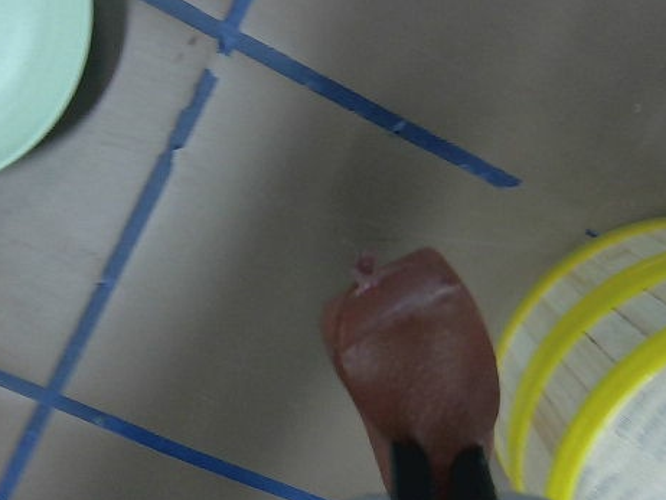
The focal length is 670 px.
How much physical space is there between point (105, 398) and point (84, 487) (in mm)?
61

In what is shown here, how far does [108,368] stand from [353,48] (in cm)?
23.0

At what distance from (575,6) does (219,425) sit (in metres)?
0.317

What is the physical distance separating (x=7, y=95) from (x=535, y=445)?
0.310 meters

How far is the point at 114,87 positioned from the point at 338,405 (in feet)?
0.729

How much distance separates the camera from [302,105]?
361 millimetres

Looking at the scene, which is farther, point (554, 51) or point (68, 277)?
point (68, 277)

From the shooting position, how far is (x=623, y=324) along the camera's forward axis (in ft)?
0.978

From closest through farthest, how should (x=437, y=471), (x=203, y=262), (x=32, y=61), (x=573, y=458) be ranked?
(x=437, y=471)
(x=573, y=458)
(x=32, y=61)
(x=203, y=262)

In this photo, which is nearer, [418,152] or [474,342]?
[474,342]

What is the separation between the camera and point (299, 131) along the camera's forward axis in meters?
0.365

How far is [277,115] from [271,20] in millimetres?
49

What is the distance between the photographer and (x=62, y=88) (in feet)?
1.111

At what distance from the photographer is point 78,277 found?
0.384 metres

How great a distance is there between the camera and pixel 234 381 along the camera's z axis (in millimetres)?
404

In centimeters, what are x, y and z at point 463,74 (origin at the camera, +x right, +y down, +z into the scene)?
(7.1, -9.6, 35.8)

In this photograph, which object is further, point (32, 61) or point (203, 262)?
point (203, 262)

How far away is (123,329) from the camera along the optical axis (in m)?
0.393

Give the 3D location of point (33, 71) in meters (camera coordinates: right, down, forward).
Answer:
(-0.149, -0.089, 0.342)

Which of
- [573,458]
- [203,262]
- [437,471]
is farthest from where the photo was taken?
[203,262]

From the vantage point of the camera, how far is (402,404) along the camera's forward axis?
143 mm

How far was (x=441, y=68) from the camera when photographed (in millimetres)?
357

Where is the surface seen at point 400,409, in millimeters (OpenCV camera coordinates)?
(14, 34, 143)
